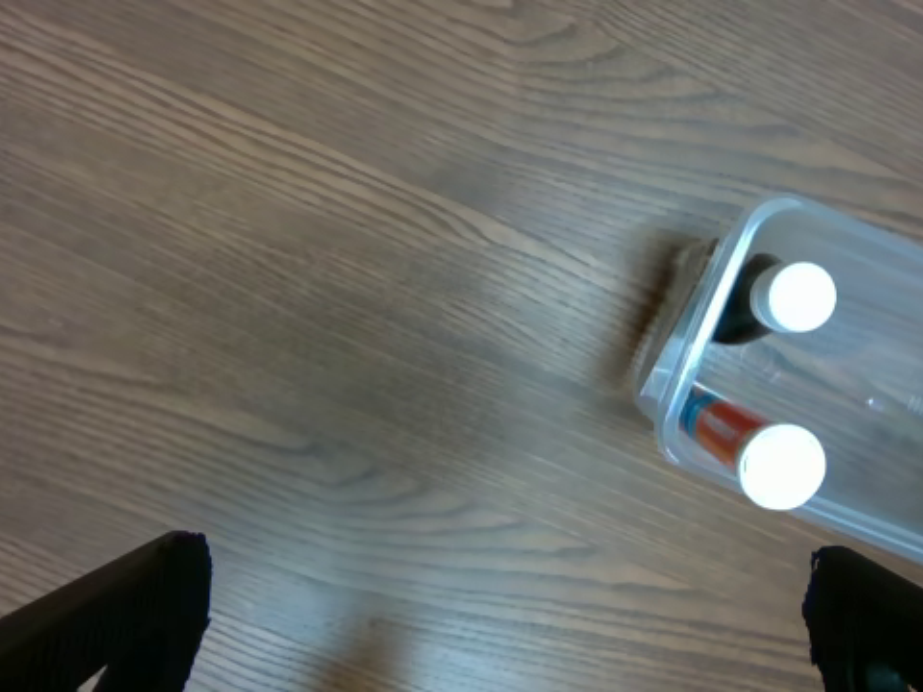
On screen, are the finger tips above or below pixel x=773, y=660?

Above.

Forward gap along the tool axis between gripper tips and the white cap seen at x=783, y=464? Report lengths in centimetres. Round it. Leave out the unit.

13

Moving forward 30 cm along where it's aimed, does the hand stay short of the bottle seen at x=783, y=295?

No.

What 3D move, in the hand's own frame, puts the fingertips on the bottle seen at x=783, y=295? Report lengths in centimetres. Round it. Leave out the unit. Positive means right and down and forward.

[12, 2, 17]

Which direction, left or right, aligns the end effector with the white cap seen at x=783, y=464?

right

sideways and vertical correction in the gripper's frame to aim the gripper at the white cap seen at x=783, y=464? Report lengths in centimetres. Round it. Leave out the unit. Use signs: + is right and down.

[11, 7]

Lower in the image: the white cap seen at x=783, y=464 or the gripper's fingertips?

The gripper's fingertips.

